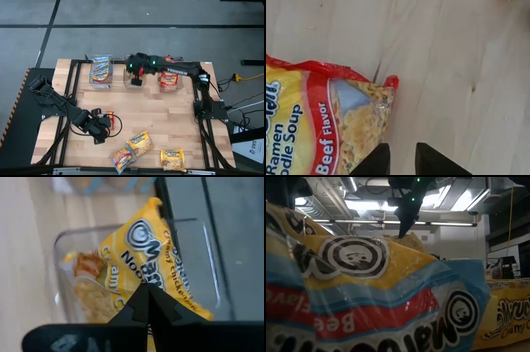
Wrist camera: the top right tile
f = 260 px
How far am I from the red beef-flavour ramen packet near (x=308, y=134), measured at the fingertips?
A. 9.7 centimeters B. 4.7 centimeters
A

